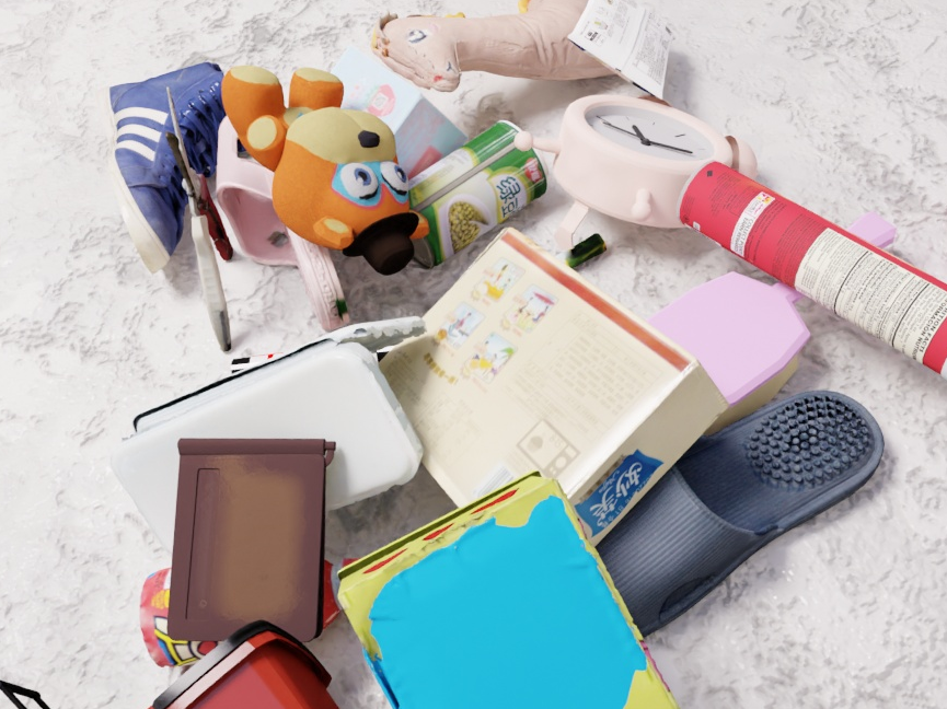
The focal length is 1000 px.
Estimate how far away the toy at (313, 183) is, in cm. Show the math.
Edge pixels: (296, 70), (397, 272)
Physical span across the line of sight ≈ 15.9 cm
Span in the image = √((397 − 296)² + (272 − 70)²) = 226 px
Depth = focal length × physical span ÷ span in the image = 1000 × 15.9 ÷ 226 = 70.4 cm
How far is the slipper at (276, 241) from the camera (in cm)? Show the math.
Edge pixels: (218, 138), (350, 322)
Physical span across the line of sight ≈ 17.7 cm
Span in the image = √((350 − 218)² + (322 − 138)²) = 226 px
Depth = focal length × physical span ÷ span in the image = 1000 × 17.7 ÷ 226 = 78.3 cm
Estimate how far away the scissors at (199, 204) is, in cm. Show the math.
Edge pixels: (169, 89), (229, 350)
Physical span across the line of sight ≈ 19.6 cm
Span in the image = √((229 − 169)² + (350 − 89)²) = 268 px
Depth = focal length × physical span ÷ span in the image = 1000 × 19.6 ÷ 268 = 73.1 cm
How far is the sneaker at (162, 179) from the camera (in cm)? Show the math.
Edge pixels: (153, 77), (165, 266)
Physical span across the line of sight ≈ 15.9 cm
Span in the image = √((165 − 153)² + (266 − 77)²) = 189 px
Depth = focal length × physical span ÷ span in the image = 1000 × 15.9 ÷ 189 = 84.1 cm
